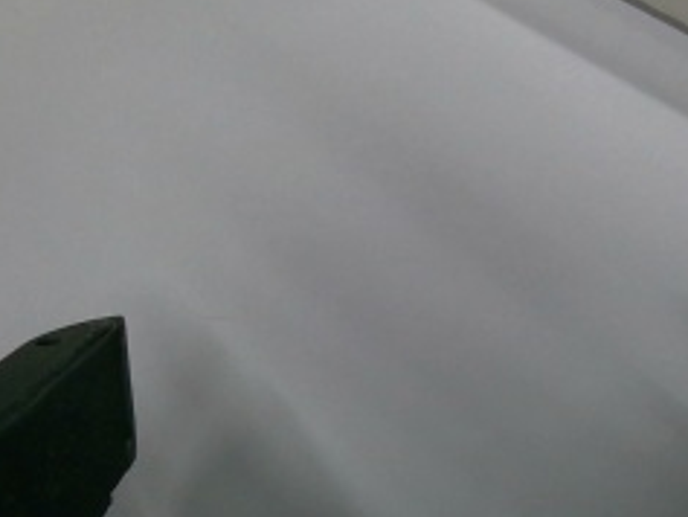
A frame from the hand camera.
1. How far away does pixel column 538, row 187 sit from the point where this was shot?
4.9 inches
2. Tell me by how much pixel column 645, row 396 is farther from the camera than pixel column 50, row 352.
1.4 inches
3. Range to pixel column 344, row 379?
4.4 inches
